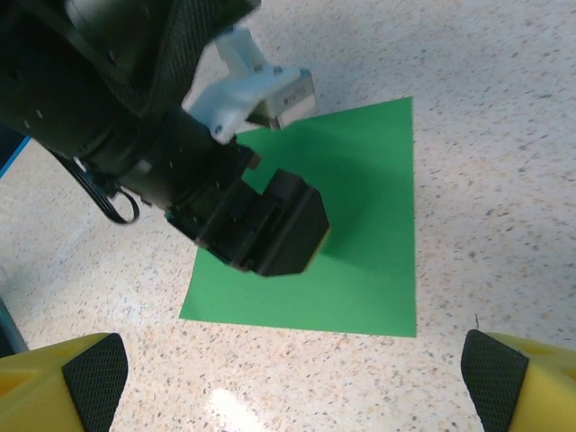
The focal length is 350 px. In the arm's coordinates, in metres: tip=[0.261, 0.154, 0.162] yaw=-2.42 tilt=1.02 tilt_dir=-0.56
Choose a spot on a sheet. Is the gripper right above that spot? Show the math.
Sheet: pixel (369, 226)
Spot straight below the gripper: (400, 382)
Offset right in the picture ≈ -0.006 m
Offset up in the picture ≈ 0.108 m
Picture right, in the arm's axes = (cos(yaw), sin(yaw)) = (cos(-2.42), sin(-2.42)) = (-0.751, -0.661)
Picture up, in the arm's axes = (-sin(yaw), cos(yaw)) = (0.661, -0.751)
Move = offset right × picture right + offset up × picture up = -0.006 × (-0.751, -0.661) + 0.108 × (0.661, -0.751) = (0.076, -0.077) m
New position = tip + move = (0.261, 0.154) + (0.076, -0.077) = (0.337, 0.077) m
Distance to move = √(0.076² + (-0.077)²) = 0.108 m
Lined up (within 0.02 m)? 0.108 ≥ 0.02, so no
